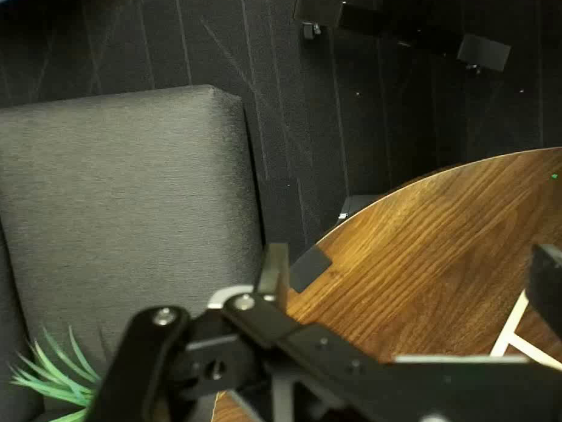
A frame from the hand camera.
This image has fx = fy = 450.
3D distance between point 136,55 and point 48,105: 1 foot.
3D distance between point 172,187 and point 28,65: 2 feet.
3D distance between point 240,222 and point 315,173: 1 foot.
